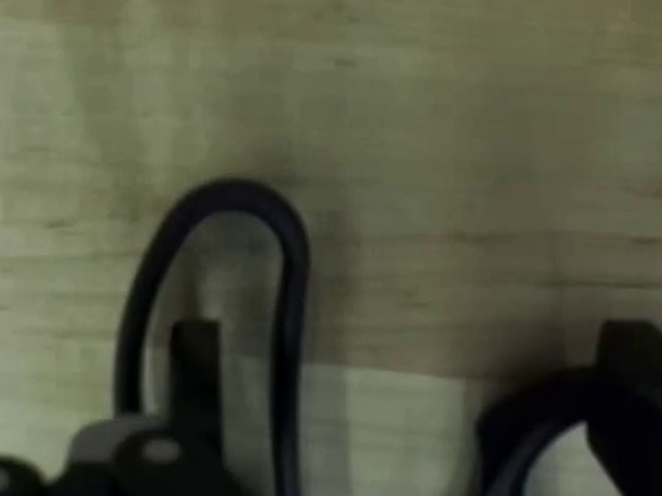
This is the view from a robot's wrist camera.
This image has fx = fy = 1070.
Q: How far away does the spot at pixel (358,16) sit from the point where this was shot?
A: About 17.9 cm.
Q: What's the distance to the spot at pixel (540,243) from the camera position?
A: The depth is 18.4 cm.
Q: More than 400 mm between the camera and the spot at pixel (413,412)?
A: no
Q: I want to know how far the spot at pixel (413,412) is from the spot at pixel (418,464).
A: My estimate is 0.9 cm.
